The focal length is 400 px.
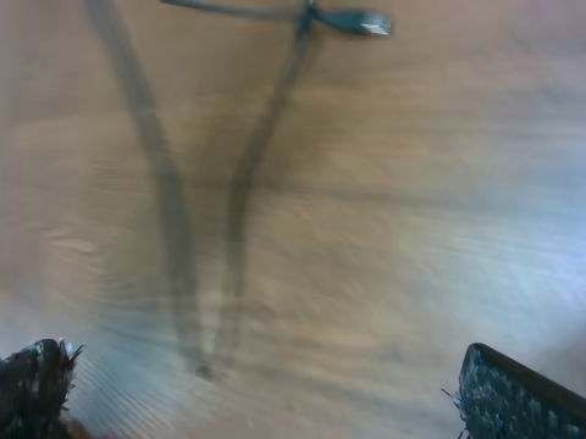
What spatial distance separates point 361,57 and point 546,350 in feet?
0.665

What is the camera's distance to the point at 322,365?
0.817 ft

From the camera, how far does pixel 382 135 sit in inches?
9.93

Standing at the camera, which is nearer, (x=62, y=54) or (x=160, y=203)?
(x=160, y=203)

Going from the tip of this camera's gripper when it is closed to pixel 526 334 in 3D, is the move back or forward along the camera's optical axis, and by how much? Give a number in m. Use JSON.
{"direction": "forward", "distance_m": 0.095}

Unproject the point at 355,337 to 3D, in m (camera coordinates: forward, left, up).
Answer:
(0.240, -0.037, -0.070)

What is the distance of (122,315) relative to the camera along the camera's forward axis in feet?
1.288

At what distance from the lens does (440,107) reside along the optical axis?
23.3 cm

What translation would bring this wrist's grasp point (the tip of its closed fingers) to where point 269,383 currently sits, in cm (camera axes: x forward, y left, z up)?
(17.6, 1.1, -7.8)

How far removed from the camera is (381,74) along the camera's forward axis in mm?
261

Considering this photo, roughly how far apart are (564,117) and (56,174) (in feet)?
1.976

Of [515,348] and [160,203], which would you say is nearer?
[515,348]

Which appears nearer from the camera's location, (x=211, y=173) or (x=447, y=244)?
(x=447, y=244)

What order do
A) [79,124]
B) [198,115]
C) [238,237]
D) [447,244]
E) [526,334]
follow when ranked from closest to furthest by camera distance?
[526,334], [447,244], [238,237], [198,115], [79,124]

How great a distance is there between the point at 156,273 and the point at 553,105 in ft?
1.068

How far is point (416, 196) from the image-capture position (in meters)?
0.232

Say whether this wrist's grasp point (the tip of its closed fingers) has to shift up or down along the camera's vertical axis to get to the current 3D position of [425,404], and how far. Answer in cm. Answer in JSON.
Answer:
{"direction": "down", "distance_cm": 6.2}

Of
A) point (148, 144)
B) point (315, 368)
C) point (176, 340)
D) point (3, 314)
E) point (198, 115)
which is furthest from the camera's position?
point (3, 314)

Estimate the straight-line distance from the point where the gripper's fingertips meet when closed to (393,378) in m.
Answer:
0.151

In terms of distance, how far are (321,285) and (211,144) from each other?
0.172m

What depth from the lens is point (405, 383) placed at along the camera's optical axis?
0.218 m

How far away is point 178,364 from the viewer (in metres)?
0.329

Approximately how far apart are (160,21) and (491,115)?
392mm

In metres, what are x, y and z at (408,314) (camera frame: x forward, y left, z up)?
(0.224, -0.064, -0.052)

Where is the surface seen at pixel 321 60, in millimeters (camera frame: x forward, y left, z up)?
(293, -21, 118)

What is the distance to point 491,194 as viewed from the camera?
209mm

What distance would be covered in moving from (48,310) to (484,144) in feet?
1.756
